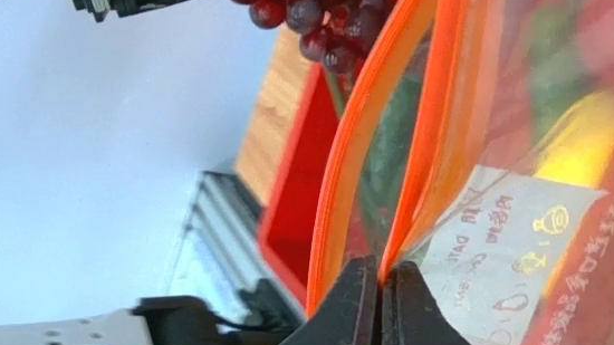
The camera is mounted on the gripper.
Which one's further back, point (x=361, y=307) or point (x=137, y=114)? point (x=137, y=114)
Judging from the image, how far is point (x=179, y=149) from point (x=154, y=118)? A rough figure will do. 5 cm
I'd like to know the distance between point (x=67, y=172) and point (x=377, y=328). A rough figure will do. 76 cm
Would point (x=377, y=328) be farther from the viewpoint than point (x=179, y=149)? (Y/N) N
